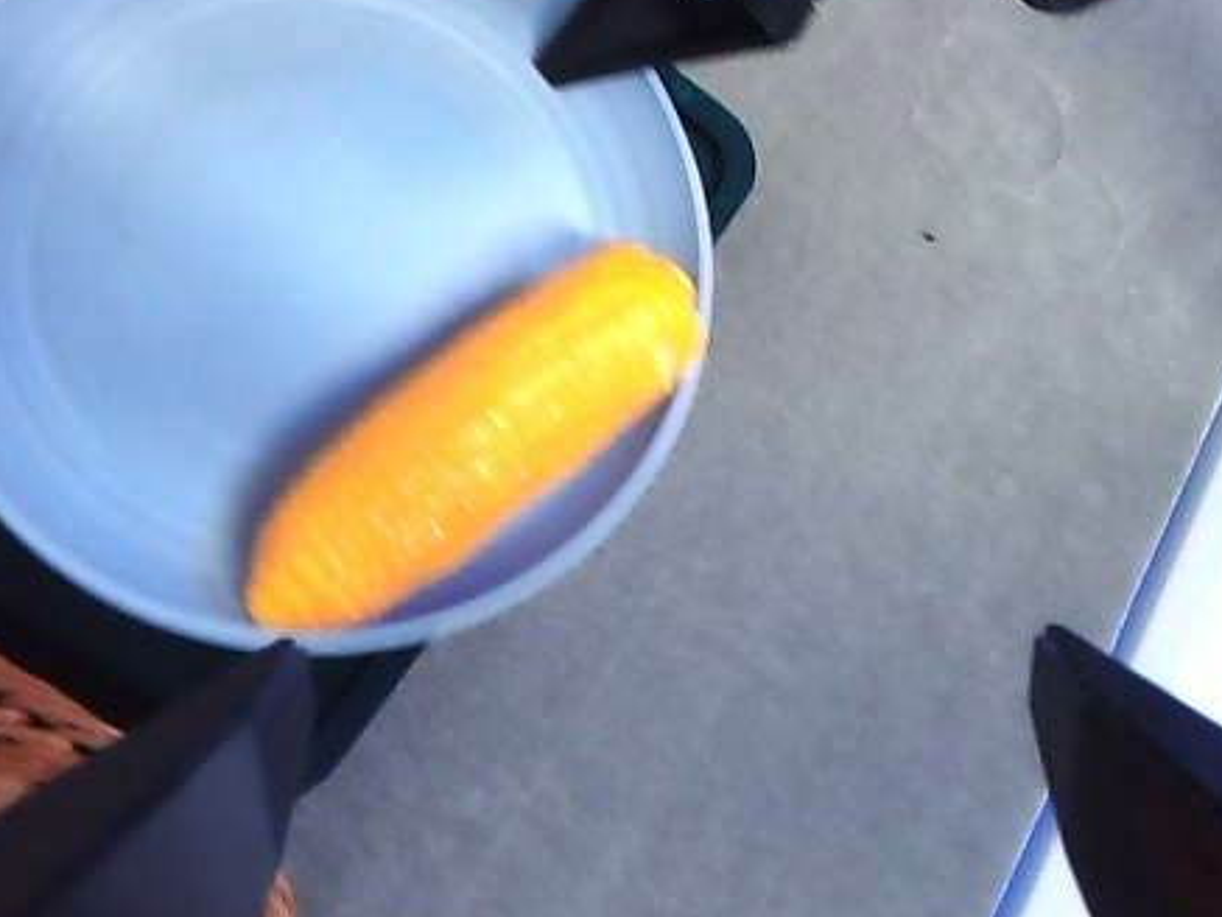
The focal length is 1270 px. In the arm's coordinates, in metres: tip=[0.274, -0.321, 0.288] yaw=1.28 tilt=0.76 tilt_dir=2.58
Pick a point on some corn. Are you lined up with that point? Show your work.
Corn: at (490, 423)
Where the gripper would land if lowered vertically: (459, 796)
Offset right in the image ≈ -0.002 m
Offset up in the image ≈ 0.090 m
Image right, in the arm's axes = (cos(yaw), sin(yaw)) = (cos(1.28), sin(1.28)) = (0.287, 0.958)
Image up, in the arm's axes = (-sin(yaw), cos(yaw)) = (-0.958, 0.287)
Move = offset right × image right + offset up × image up = -0.002 × (0.287, 0.958) + 0.090 × (-0.958, 0.287) = (-0.087, 0.024) m
New position = tip + move = (0.274, -0.321) + (-0.087, 0.024) = (0.187, -0.297) m
Distance to move = √((-0.087)² + 0.024²) = 0.090 m
Lined up (within 0.02 m)? 0.090 ≥ 0.02, so no
